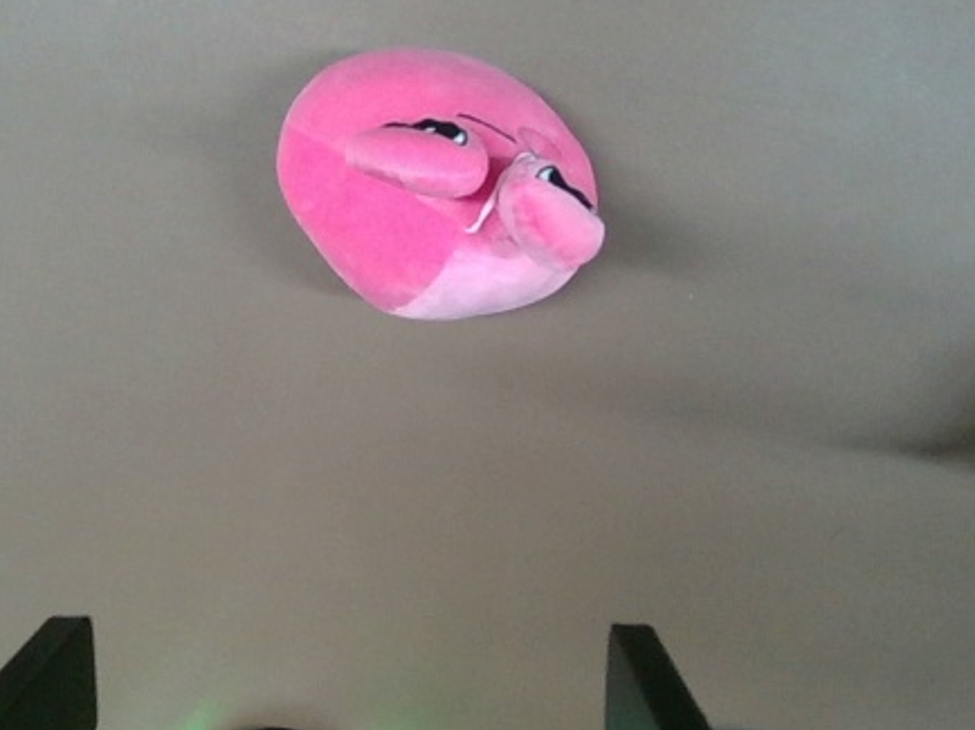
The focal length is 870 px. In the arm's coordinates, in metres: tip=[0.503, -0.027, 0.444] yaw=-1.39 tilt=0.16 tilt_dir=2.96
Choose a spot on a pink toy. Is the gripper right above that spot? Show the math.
Pink toy: pixel (436, 180)
Where the gripper would land: (427, 292)
Offset right in the image ≈ 0.011 m
Offset up in the image ≈ 0.080 m
Image right, in the arm's axes = (cos(yaw), sin(yaw)) = (cos(-1.39), sin(-1.39)) = (0.180, -0.984)
Image up, in the arm's axes = (-sin(yaw), cos(yaw)) = (0.984, 0.180)
Move = offset right × image right + offset up × image up = 0.011 × (0.180, -0.984) + 0.080 × (0.984, 0.180) = (0.081, 0.004) m
New position = tip + move = (0.503, -0.027) + (0.081, 0.004) = (0.584, -0.023) m
Distance to move = √(0.081² + 0.004²) = 0.081 m
Lined up (within 0.02 m)? 0.081 ≥ 0.02, so no
